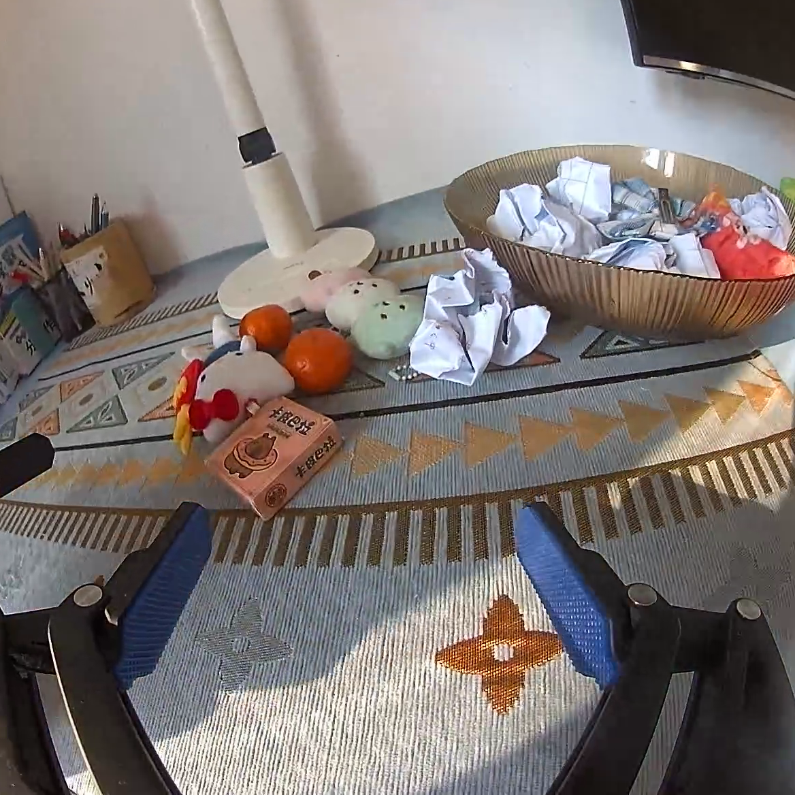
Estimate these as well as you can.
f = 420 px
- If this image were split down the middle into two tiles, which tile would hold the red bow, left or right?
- left
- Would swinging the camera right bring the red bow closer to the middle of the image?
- no
